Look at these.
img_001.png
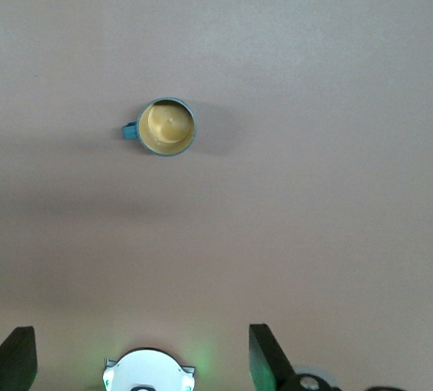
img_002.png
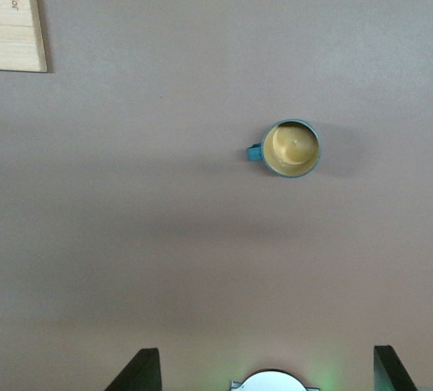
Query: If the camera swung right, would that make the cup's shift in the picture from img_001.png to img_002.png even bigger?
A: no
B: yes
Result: A
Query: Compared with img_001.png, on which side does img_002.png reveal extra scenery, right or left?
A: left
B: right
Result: A
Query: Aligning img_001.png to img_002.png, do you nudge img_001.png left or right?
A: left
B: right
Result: B
